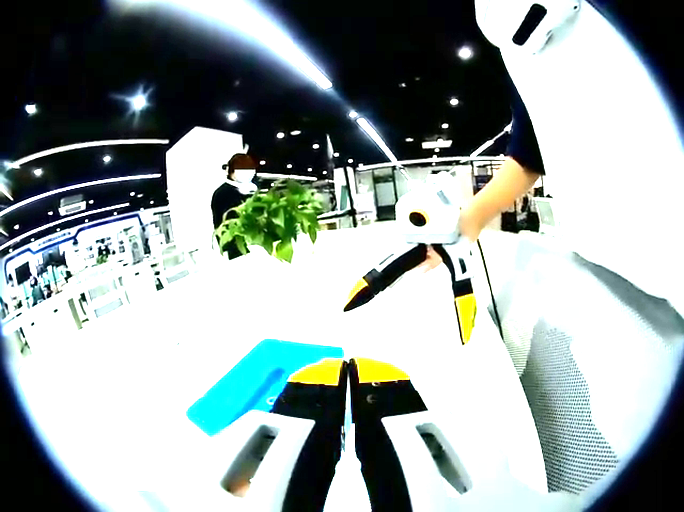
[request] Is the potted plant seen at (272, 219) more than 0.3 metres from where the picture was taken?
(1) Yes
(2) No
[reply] 1
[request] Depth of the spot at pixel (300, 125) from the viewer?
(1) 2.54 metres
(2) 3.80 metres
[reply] 2
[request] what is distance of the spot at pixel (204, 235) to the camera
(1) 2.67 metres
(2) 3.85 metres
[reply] 1
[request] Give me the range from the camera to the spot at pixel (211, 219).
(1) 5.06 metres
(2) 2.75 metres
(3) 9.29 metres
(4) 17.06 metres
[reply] 2
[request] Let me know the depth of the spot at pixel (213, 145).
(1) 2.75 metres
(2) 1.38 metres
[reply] 1
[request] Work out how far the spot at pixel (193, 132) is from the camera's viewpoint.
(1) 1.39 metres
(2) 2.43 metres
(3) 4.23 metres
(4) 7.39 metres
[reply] 2
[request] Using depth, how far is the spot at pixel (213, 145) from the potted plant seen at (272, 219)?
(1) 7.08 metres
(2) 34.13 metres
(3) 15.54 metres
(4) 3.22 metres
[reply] 4
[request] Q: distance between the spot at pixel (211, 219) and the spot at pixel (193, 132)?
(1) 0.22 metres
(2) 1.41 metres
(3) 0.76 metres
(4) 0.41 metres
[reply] 2
